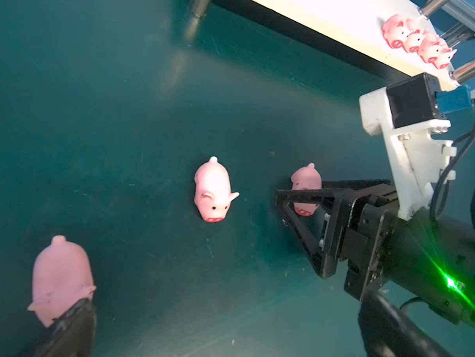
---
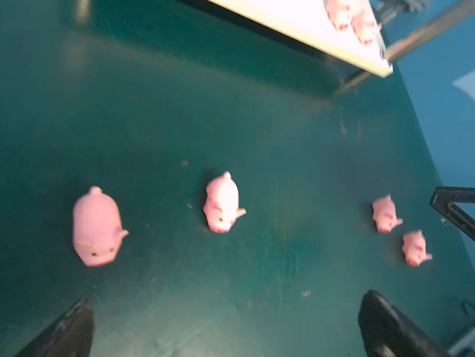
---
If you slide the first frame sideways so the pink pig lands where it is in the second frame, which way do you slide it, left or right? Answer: left
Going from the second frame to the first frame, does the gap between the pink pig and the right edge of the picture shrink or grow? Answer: shrink
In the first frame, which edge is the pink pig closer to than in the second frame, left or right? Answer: right
